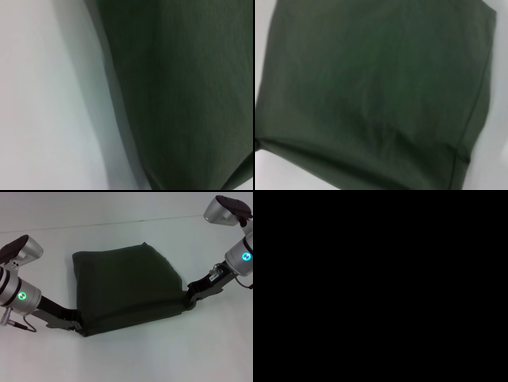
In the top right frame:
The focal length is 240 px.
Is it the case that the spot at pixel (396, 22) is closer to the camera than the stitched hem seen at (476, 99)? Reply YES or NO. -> NO
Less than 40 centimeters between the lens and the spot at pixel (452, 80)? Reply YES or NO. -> YES
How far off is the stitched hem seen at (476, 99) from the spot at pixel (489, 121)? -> 23 millimeters
